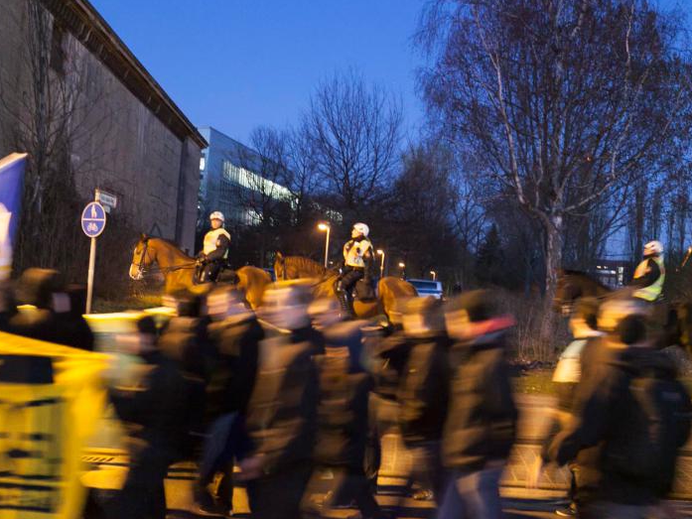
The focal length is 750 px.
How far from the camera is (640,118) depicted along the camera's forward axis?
768 inches

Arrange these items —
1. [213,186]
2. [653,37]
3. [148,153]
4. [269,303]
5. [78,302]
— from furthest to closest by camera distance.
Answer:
[213,186]
[148,153]
[653,37]
[78,302]
[269,303]

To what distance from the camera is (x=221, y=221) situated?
13.9 meters

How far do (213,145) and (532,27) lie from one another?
61512mm

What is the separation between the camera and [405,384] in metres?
5.33

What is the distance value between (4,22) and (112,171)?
1129 cm

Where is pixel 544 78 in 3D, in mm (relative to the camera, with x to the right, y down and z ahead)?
(5241, -4768, 19656)

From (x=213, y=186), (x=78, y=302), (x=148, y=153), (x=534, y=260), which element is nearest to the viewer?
(x=78, y=302)

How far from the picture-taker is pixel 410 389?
16.8ft

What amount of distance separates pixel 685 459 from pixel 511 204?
827 inches

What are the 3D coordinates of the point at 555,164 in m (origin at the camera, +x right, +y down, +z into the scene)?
(5.57, -2.54, 19.80)

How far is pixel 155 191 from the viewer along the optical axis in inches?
1614

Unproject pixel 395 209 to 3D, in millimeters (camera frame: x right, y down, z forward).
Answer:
(2867, -2864, 43118)

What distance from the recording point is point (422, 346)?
517 centimetres

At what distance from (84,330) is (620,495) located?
183 inches

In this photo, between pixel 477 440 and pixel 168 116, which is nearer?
pixel 477 440

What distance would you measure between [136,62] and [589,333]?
32389 mm

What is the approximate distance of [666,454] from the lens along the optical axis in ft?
14.1

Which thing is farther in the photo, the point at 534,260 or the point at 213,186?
the point at 213,186

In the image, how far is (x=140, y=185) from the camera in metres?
37.6

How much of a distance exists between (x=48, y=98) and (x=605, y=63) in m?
16.2

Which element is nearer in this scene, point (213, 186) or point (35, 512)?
point (35, 512)

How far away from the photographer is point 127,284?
25.1 m
